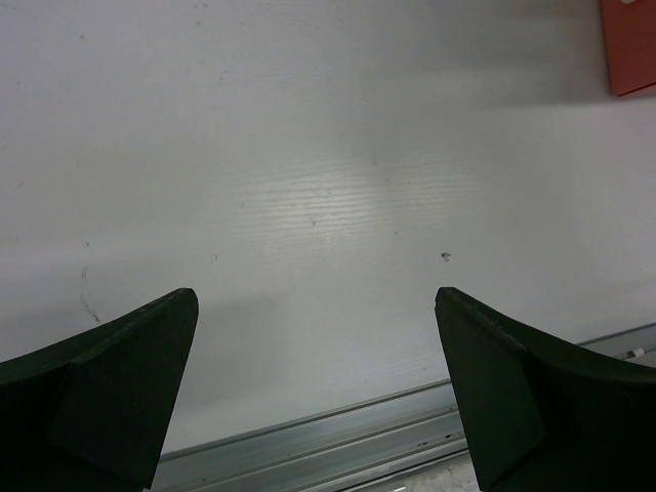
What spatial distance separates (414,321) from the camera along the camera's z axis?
0.363m

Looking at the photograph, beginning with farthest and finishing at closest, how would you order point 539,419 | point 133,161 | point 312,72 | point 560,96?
point 560,96 → point 312,72 → point 133,161 → point 539,419

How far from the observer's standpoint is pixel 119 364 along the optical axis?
96 mm

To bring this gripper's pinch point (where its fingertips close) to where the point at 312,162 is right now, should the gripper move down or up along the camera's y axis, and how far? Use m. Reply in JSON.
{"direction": "up", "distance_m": 0.091}

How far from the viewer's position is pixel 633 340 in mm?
437

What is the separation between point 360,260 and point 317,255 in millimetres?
39

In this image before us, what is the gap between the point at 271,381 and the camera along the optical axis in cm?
32.8

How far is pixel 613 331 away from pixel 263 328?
1.231 ft

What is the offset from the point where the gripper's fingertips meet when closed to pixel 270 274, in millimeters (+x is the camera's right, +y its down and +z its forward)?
(-43, 2, 177)

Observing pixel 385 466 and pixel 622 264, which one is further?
pixel 622 264

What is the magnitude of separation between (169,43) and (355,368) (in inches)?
11.86

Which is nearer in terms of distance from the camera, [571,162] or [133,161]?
[133,161]

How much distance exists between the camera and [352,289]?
346mm

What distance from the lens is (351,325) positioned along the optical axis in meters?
0.346

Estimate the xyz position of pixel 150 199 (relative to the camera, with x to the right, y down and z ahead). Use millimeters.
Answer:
(-136, -39, 301)

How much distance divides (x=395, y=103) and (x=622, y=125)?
268mm

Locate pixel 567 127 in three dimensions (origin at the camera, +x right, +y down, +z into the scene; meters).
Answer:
(0.244, -0.128, 0.408)

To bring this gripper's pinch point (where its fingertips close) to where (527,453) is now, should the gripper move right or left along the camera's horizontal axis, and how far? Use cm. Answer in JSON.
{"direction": "right", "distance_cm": 4.6}

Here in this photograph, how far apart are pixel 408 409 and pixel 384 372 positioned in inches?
1.69

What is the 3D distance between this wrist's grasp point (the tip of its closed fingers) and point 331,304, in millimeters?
194

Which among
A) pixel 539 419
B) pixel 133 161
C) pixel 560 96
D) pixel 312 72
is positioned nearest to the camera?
pixel 539 419

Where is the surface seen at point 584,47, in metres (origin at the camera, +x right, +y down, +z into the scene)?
(0.265, -0.213, 0.413)

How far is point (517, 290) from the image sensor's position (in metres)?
0.393

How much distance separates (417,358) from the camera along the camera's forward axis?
1.194 ft

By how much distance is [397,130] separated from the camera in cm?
35.6

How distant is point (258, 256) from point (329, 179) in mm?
88
